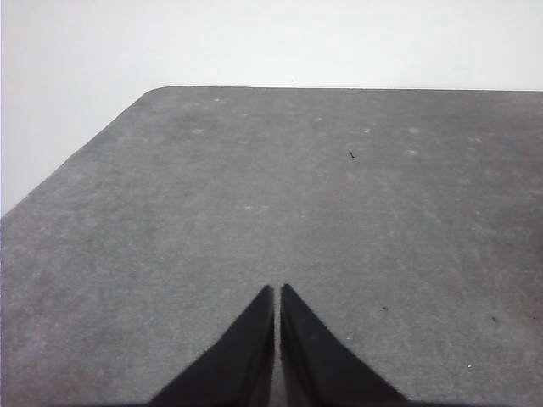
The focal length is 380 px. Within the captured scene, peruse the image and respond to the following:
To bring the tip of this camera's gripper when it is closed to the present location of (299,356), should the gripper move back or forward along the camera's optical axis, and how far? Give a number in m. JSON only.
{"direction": "back", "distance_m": 0.042}

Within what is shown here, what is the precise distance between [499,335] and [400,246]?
0.324 feet

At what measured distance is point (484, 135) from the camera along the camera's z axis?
1.723 feet

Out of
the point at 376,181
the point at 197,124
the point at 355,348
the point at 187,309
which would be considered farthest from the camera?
the point at 197,124

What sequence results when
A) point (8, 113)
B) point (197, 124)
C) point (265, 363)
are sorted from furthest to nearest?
1. point (8, 113)
2. point (197, 124)
3. point (265, 363)

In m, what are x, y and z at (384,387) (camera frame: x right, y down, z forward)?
(0.019, 0.033, 0.071)

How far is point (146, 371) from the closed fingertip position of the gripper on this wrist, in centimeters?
14.8

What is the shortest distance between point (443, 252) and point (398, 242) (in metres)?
0.036

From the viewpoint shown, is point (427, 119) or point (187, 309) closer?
point (187, 309)

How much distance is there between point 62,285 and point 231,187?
0.180 meters

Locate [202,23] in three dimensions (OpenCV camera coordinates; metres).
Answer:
(-0.127, -0.303, 0.649)

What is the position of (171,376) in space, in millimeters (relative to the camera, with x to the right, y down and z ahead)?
(-62, 101, 226)

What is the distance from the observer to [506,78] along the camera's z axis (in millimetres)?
688

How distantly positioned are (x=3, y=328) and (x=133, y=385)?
0.105 metres

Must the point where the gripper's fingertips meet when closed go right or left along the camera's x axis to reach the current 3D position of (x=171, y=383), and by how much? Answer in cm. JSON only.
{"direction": "left", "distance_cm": 2.1}

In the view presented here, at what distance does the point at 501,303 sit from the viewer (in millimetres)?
274

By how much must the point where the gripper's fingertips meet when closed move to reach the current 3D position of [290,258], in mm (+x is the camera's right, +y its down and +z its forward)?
(9, 15, 190)

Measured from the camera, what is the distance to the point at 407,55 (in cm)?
67.0

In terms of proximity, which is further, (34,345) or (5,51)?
(5,51)

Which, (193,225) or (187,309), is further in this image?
(193,225)

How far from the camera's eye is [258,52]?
0.671 meters

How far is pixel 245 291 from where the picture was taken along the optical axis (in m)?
0.283

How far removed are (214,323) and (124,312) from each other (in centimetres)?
6.3

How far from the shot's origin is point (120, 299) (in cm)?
27.5

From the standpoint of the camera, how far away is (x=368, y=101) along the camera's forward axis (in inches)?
25.26

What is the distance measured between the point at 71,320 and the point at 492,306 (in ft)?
0.947

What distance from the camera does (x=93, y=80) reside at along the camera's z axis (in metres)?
0.699
